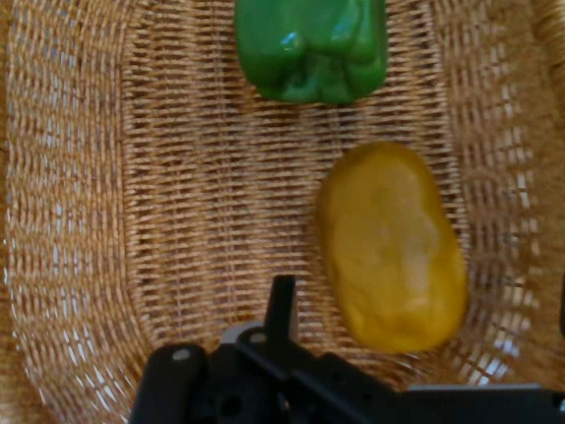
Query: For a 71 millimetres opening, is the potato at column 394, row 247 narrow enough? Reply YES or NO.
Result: YES
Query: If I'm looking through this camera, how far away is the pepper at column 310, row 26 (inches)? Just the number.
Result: 10.1
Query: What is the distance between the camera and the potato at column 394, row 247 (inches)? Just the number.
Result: 9.5
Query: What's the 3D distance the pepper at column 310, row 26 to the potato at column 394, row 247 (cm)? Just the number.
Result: 10.1
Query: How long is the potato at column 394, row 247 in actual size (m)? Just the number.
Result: 0.091
